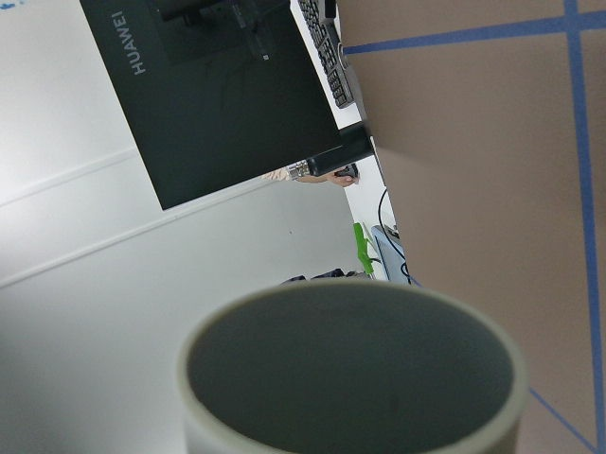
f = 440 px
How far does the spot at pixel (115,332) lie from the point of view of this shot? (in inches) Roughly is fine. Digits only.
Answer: 106
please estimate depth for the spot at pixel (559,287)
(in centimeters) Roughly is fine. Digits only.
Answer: 39
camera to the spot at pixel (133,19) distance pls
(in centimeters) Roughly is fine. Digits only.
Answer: 70
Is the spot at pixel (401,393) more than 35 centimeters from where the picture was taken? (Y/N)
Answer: N
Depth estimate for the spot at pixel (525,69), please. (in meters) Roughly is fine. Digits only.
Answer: 0.32
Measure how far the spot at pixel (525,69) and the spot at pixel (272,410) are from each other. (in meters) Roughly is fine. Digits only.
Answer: 0.30
